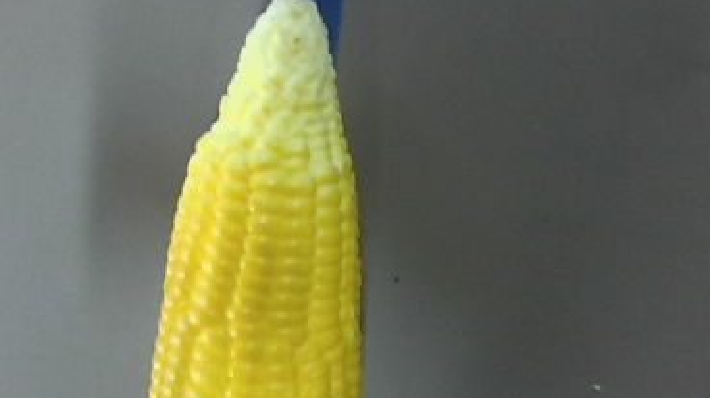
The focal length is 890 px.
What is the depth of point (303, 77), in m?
0.181
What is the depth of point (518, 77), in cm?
21.7
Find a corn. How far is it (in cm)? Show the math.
Pixel: (254, 387)
Edge pixels: (161, 309), (358, 330)
Apparent size = sqrt((358 - 161)**2 + (330 - 309)**2) = 198 px
Actual size ~ 4.2 cm
Distance = focal length * actual size / apparent size = 890 * 4.2 / 198 = 18.9 cm
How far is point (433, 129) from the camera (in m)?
0.219
